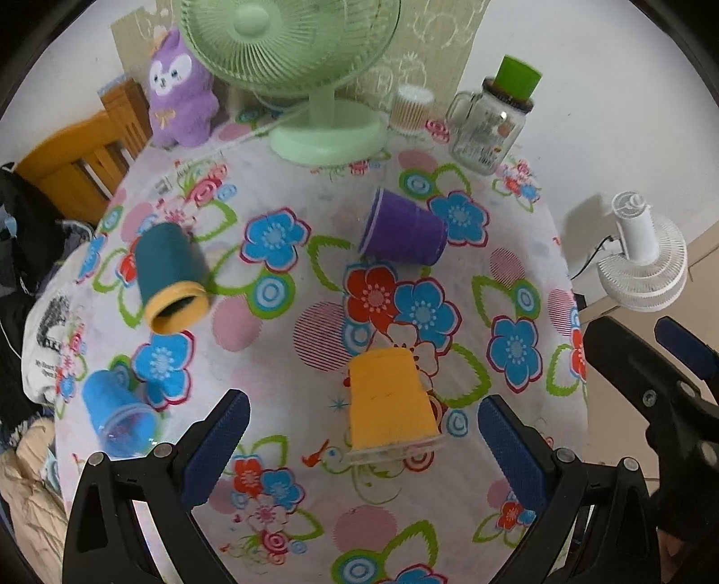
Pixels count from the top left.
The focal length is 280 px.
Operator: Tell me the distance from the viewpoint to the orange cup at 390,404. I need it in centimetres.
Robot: 18.4
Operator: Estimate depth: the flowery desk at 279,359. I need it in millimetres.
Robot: 242
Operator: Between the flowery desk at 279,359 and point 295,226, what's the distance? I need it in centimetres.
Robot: 14.5
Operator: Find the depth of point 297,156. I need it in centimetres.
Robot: 31.6
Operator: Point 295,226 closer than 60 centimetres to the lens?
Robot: yes
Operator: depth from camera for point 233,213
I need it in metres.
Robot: 0.288
